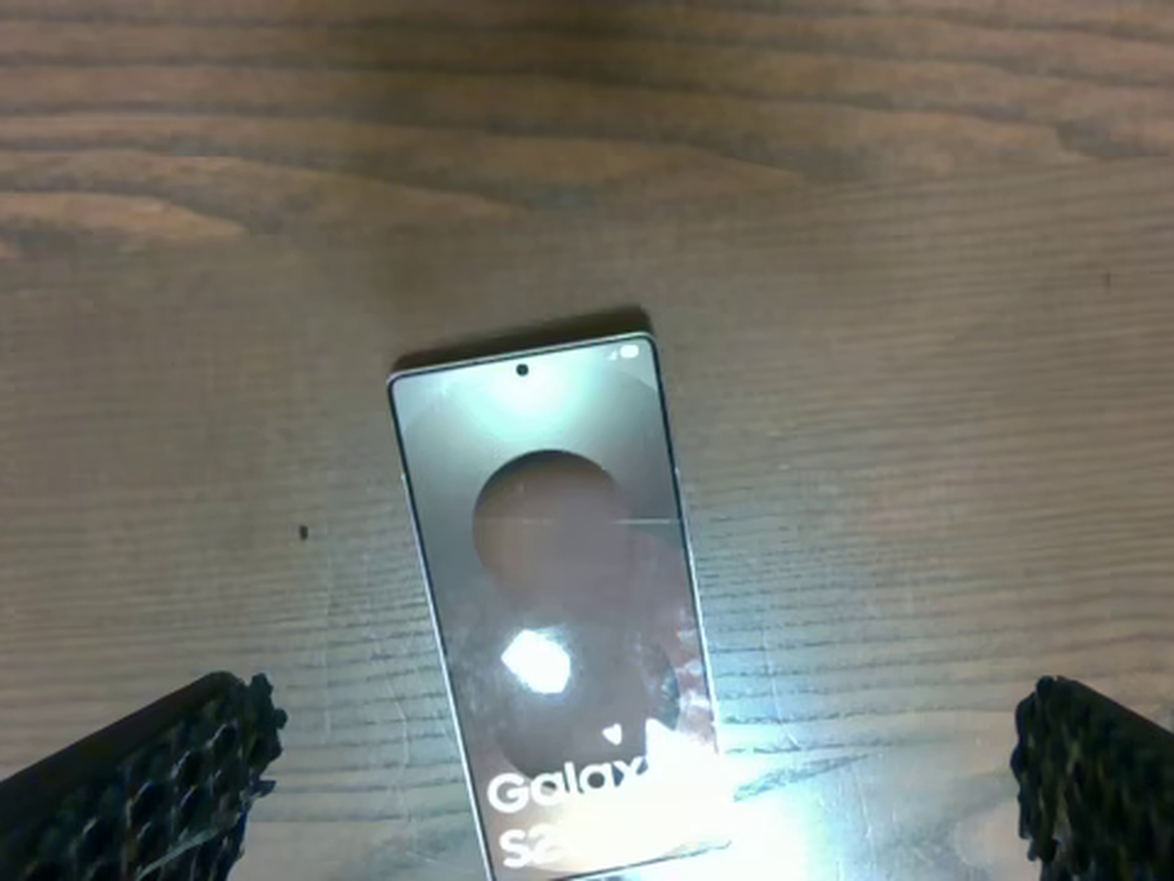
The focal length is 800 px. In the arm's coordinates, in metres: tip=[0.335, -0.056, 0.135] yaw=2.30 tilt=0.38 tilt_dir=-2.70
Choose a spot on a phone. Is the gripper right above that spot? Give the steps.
Phone: pixel (534, 444)
Spot straight below the gripper: (588, 514)
Error right in the picture ≈ -0.016 m
Error up in the picture ≈ 0.021 m
Picture right, in the arm's axes = (cos(yaw), sin(yaw)) = (cos(2.30), sin(2.30)) = (-0.666, 0.746)
Picture up, in the arm's axes = (-sin(yaw), cos(yaw)) = (-0.746, -0.666)
Move = error right × picture right + error up × picture up = -0.016 × (-0.666, 0.746) + 0.021 × (-0.746, -0.666) = (-0.005, -0.026) m
New position = tip + move = (0.335, -0.056) + (-0.005, -0.026) = (0.330, -0.082) m
Distance to move = √((-0.005)² + (-0.026)²) = 0.026 m
Lined up (within 0.02 m)? 0.026 ≥ 0.02, so no
